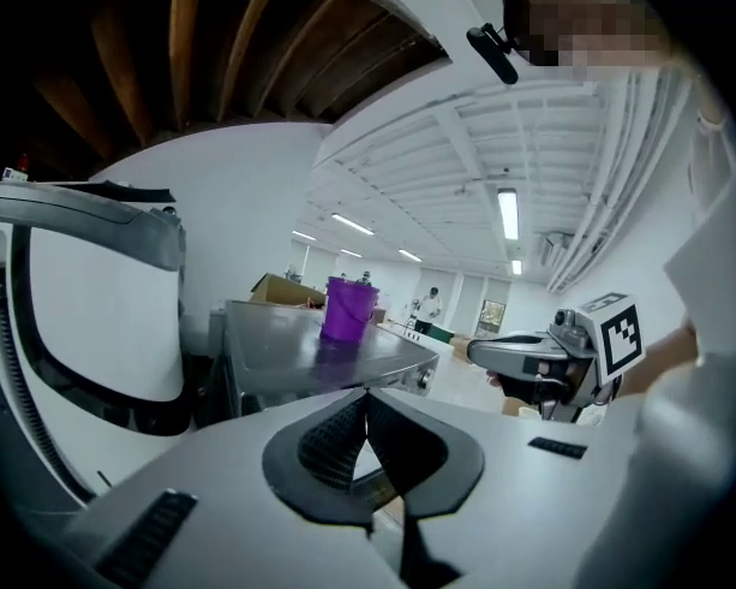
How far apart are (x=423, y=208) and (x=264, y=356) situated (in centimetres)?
340.9

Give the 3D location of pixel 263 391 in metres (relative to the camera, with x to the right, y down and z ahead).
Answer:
(-0.141, 0.131, 0.206)

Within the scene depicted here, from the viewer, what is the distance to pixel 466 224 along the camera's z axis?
3021mm

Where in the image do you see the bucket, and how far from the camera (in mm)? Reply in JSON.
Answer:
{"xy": [348, 310], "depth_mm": 494}

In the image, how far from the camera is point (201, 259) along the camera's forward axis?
1.046m

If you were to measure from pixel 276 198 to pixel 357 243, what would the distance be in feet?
13.165

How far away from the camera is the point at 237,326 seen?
37.7cm

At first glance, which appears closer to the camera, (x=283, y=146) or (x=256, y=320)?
(x=256, y=320)

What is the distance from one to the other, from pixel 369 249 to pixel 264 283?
14.748 ft

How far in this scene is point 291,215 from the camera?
1.493m

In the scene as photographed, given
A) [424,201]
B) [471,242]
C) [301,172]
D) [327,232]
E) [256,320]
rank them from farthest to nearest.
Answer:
[327,232] → [471,242] → [424,201] → [301,172] → [256,320]

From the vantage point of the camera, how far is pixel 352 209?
12.113 feet

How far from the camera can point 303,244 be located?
5182 mm

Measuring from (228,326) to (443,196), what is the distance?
3.003m

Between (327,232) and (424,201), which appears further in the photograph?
(327,232)

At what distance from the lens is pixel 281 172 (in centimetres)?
129.0

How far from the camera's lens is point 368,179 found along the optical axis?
2.555 metres

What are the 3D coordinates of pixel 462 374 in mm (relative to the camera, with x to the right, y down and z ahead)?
(1842, 1543, 3106)
